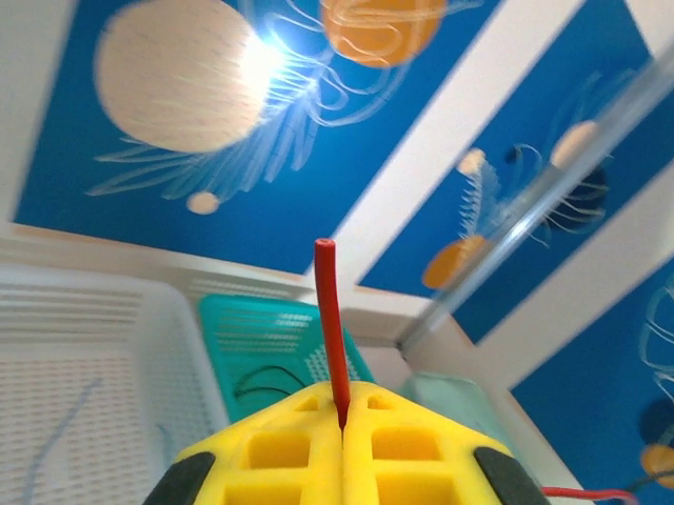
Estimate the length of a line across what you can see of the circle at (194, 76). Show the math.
Actual size ≈ 15.1 cm
Opposite edges: (95, 76), (250, 76)
Size in pixels = 250 − 95 = 155 px
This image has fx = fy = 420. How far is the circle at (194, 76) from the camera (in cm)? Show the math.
Distance = focal length × actual size ÷ size in pixels = 420 × 15.1 ÷ 155 = 40.9 cm
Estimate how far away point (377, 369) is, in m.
0.874
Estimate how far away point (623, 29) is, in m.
0.644
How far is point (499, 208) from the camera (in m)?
0.836
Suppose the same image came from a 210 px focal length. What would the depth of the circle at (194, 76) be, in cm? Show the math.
Distance = focal length × actual size ÷ size in pixels = 210 × 15.1 ÷ 155 = 20.5 cm
